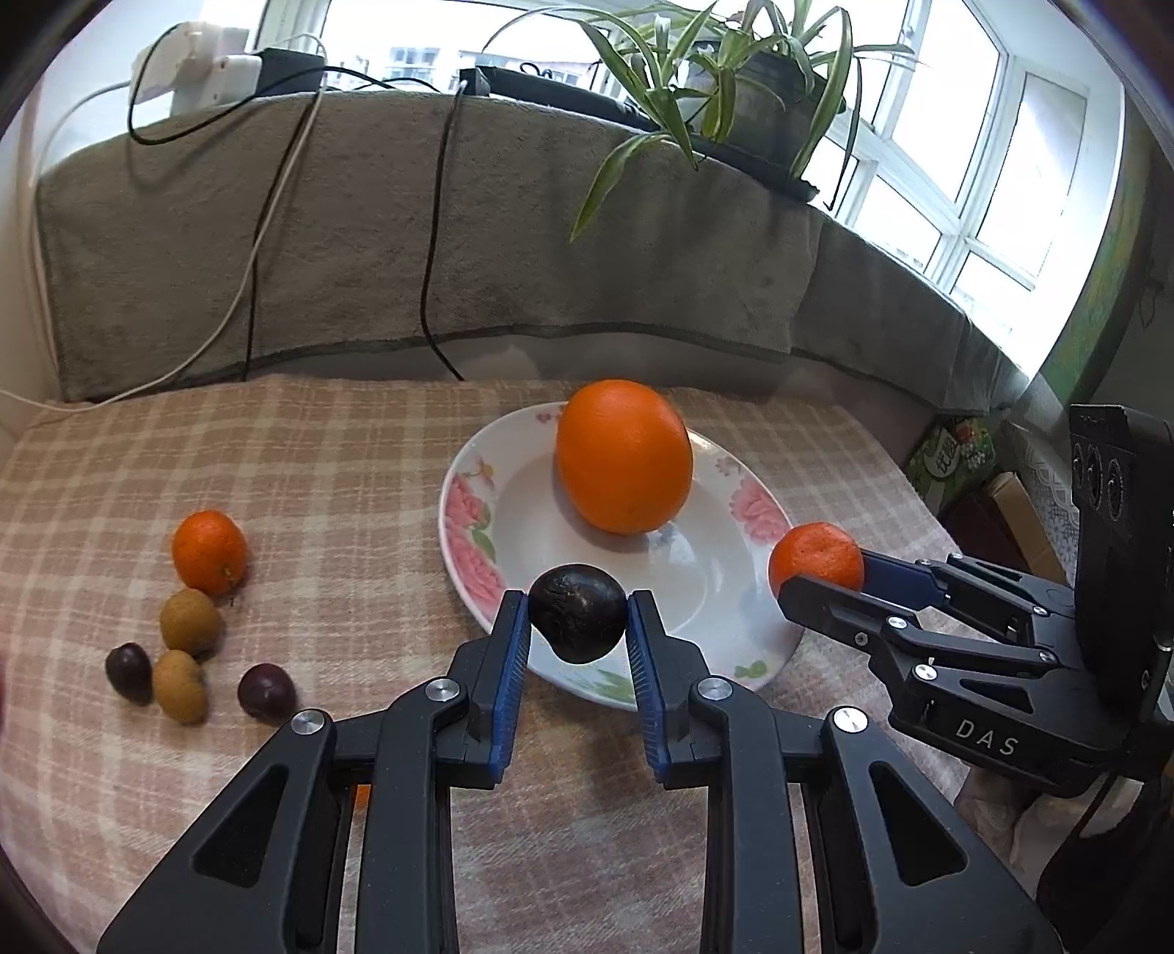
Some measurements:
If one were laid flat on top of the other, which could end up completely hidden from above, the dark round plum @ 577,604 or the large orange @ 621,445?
the dark round plum

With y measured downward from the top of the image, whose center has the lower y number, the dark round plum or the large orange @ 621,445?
the large orange

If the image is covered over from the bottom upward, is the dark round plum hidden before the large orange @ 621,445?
yes

